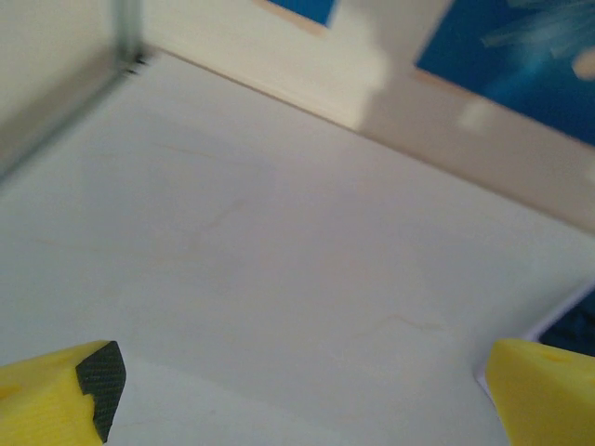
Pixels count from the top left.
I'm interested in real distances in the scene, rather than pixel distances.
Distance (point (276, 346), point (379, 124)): 375 mm.
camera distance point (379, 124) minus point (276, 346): 224 mm.
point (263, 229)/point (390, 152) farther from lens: Point (390, 152).
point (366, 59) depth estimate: 492 mm.
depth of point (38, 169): 367 mm.
